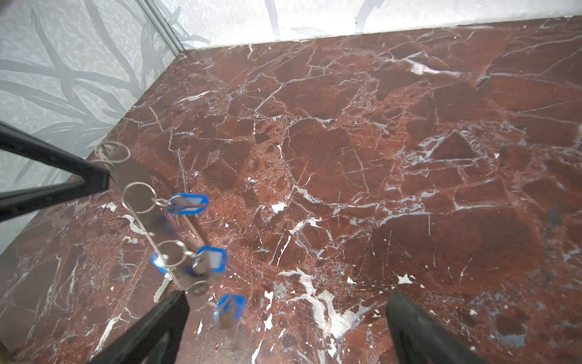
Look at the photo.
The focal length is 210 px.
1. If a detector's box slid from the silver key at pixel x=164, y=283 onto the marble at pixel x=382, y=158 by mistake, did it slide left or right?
right
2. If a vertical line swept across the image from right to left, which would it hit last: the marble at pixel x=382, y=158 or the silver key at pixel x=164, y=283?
the silver key
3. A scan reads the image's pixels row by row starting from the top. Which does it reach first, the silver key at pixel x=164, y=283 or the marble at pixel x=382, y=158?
the marble
